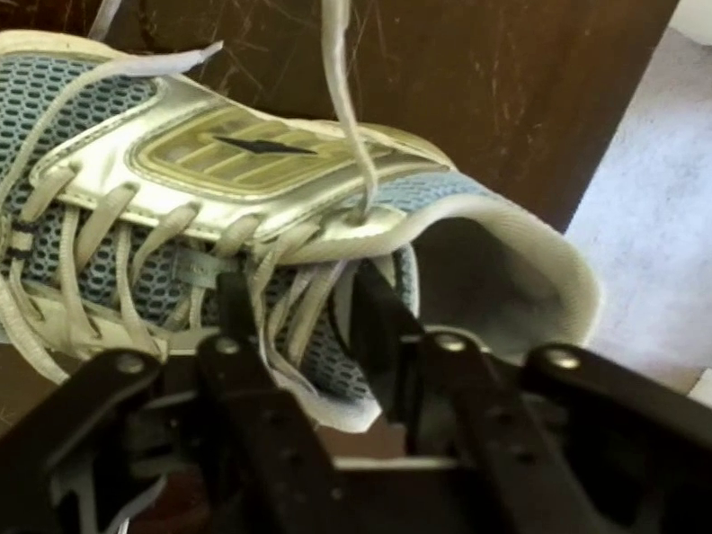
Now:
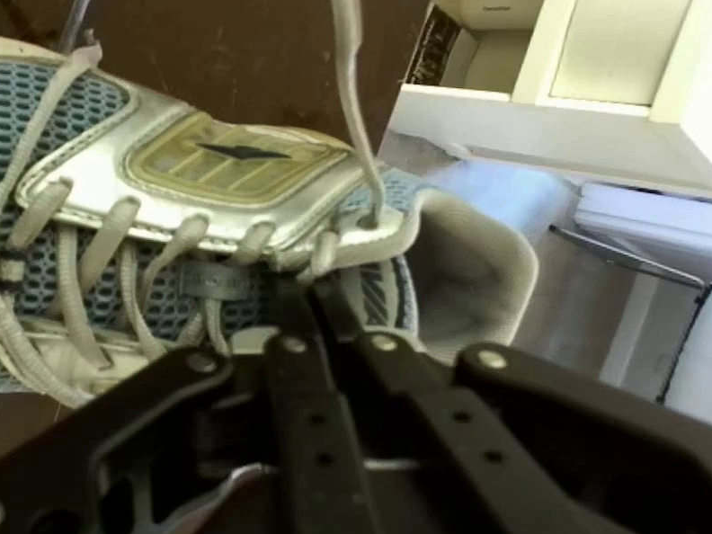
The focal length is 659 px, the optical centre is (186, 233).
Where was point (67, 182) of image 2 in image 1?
moved
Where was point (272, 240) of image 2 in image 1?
moved
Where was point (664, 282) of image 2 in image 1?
out of view
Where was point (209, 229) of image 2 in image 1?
moved
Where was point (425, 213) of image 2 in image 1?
moved
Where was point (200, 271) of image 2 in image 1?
moved
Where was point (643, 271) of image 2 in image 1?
out of view
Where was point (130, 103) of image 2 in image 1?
moved
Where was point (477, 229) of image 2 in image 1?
moved
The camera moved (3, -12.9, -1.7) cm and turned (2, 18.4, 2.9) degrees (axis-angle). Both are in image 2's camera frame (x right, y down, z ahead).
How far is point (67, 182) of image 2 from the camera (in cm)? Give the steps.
Same point in image 1: it moved, so can't triangulate
Depth: about 16.6 cm
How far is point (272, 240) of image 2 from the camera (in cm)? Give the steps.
Same point in image 1: it moved, so can't triangulate
Depth: about 16.7 cm
